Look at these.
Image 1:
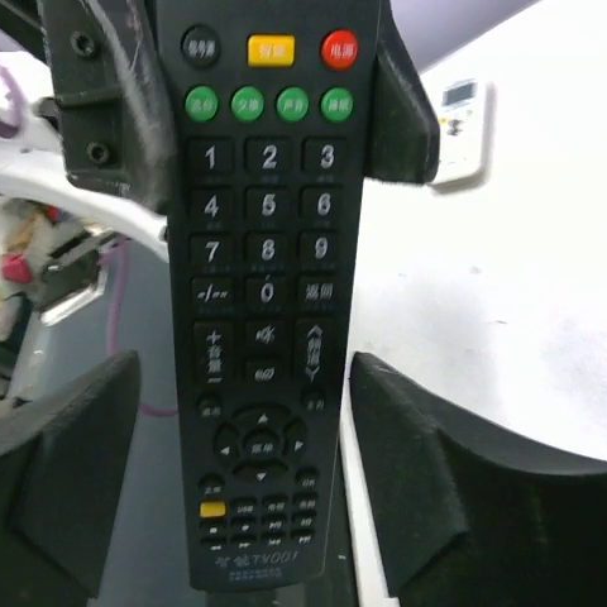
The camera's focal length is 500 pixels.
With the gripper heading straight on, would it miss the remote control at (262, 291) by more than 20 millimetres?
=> yes
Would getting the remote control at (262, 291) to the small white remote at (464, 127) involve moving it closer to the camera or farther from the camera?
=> farther
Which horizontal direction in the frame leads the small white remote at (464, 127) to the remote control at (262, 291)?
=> left
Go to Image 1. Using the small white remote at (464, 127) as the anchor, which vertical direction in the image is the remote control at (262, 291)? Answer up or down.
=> down
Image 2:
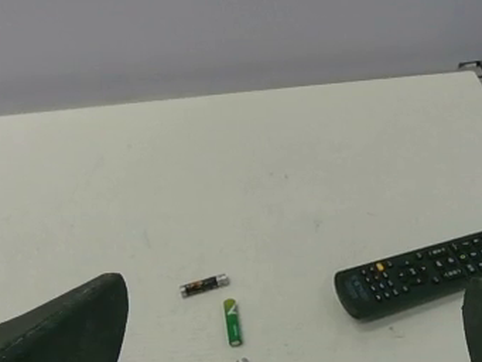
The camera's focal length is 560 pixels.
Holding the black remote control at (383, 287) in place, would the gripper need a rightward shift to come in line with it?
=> yes
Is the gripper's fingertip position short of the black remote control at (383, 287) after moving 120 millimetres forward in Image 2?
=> yes
